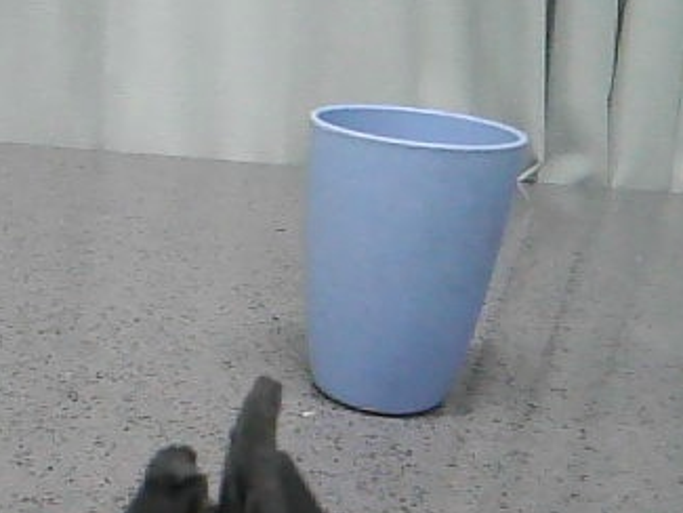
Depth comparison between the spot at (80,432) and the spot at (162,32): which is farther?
the spot at (162,32)

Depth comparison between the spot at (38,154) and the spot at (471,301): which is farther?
the spot at (38,154)

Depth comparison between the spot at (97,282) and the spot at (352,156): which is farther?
the spot at (97,282)

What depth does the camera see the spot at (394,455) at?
0.361 m

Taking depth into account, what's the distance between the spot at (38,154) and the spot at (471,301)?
0.450 m

